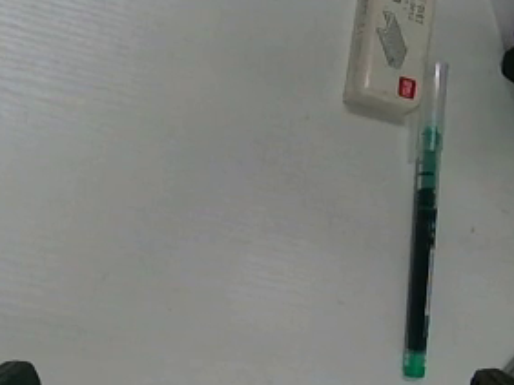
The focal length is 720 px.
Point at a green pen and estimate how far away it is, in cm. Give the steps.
Pixel: (438, 84)
Edge pixels: (413, 378), (437, 64)
Apparent size = sqrt((437 - 413)**2 + (378 - 64)**2) = 315 px
True size ~ 14.1 cm
Distance from the camera = focal length * true size / apparent size = 720 * 14.1 / 315 = 32.2 cm
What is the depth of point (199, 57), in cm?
28.4
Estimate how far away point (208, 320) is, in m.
0.293
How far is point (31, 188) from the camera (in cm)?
26.6
